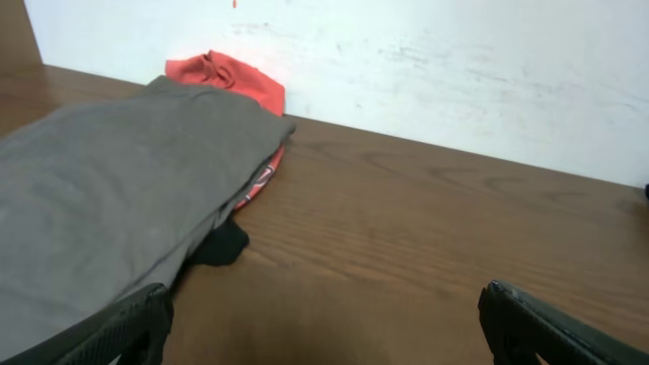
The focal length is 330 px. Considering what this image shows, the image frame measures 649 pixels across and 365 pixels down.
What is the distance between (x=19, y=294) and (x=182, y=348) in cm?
11.1

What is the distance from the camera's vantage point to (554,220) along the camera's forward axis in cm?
48.0

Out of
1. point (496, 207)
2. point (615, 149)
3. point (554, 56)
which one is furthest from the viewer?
point (615, 149)

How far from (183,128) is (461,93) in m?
0.446

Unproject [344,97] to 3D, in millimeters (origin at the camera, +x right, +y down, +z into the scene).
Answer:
(29, -151, 583)

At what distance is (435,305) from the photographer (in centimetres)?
31.8

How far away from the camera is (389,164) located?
0.525 metres

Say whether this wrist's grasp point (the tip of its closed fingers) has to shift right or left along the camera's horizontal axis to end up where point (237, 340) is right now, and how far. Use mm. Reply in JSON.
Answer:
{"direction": "left", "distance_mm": 69}

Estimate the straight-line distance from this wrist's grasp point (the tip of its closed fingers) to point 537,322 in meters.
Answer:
0.053

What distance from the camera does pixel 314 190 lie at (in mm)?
435

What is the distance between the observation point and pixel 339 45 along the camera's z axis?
53.6 centimetres

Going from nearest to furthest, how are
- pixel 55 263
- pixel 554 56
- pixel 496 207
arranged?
1. pixel 55 263
2. pixel 496 207
3. pixel 554 56

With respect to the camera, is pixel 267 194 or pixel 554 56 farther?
pixel 554 56

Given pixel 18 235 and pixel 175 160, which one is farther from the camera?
pixel 175 160

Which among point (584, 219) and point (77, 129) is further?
point (584, 219)

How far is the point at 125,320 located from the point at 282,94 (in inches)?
20.15

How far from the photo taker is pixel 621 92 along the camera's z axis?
53.8 centimetres

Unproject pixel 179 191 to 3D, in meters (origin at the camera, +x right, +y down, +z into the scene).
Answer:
(-0.146, 0.008, 0.324)

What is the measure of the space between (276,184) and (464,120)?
0.367 metres

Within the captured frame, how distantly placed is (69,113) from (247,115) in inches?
8.60

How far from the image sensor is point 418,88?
563 mm

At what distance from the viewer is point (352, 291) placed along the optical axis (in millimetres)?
313

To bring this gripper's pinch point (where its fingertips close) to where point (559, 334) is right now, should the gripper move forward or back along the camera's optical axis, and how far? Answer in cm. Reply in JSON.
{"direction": "back", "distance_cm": 2.9}

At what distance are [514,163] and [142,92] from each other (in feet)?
2.145

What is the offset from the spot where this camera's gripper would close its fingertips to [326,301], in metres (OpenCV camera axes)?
(0.000, 0.074, 0.204)

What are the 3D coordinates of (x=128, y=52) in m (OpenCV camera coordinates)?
(-0.349, -0.229, 0.571)

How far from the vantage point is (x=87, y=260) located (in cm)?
24.6
